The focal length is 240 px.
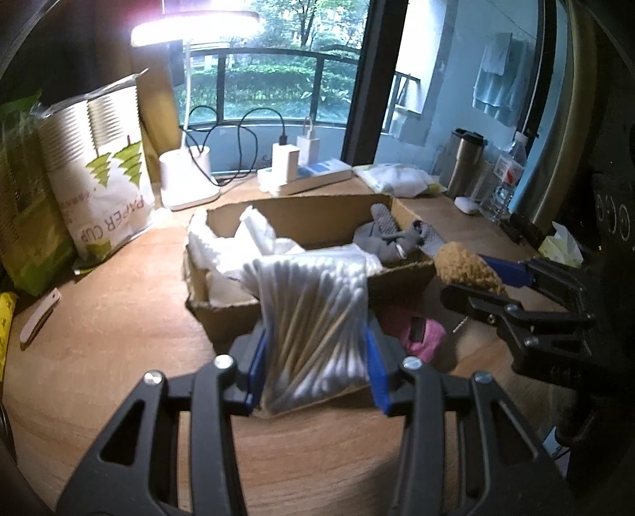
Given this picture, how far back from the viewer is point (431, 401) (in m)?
0.057

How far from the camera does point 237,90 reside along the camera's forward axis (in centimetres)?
47.1

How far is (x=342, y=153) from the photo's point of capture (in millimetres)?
621

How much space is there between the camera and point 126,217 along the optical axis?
249 mm

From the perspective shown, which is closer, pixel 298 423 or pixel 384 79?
pixel 298 423

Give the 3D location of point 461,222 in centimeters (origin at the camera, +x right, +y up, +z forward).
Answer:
(30.0, 6.9, 43.1)

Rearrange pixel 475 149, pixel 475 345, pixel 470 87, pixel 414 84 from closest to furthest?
pixel 475 345, pixel 475 149, pixel 470 87, pixel 414 84

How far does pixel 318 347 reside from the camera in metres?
0.103

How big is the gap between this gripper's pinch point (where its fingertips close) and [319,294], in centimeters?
2.5

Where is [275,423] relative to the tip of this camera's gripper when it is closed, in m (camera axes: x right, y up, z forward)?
(-0.031, -0.097, 0.026)

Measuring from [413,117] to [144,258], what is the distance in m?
2.288

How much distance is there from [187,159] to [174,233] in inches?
5.08

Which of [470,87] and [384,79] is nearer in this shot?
[384,79]

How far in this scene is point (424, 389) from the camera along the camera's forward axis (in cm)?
6.3

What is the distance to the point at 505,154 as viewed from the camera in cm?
37.7

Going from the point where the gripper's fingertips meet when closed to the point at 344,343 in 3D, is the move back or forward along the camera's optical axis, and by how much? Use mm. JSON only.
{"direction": "back", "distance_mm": 26}

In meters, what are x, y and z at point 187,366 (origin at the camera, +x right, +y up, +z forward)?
(-0.113, -0.097, 0.177)

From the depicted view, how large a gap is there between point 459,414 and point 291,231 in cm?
26.1

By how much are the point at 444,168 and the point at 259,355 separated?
0.581 metres

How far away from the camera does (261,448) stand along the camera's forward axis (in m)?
0.139

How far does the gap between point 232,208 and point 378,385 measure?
22.7cm

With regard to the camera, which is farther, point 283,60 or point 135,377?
point 283,60

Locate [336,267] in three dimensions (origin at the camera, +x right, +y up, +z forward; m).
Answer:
(0.011, -0.006, 0.119)

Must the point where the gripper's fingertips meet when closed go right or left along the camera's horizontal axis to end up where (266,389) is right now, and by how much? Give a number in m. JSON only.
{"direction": "left", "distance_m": 0.022}

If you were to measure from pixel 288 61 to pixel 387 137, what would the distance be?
1.757m

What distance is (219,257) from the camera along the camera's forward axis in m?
0.183

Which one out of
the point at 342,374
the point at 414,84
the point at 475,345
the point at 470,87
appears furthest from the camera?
the point at 414,84
